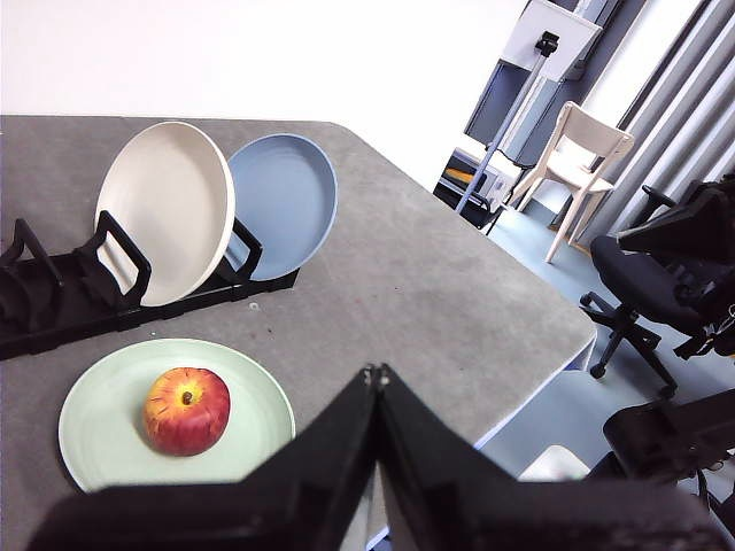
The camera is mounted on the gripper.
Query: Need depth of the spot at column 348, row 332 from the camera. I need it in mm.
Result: Approx. 689 mm
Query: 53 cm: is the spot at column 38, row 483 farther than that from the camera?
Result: No
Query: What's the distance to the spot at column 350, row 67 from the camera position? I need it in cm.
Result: Approx. 120 cm
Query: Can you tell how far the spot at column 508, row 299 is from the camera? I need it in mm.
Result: Approx. 924 mm
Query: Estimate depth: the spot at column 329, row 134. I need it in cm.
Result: Approx. 120 cm
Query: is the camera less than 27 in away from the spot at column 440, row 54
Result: No
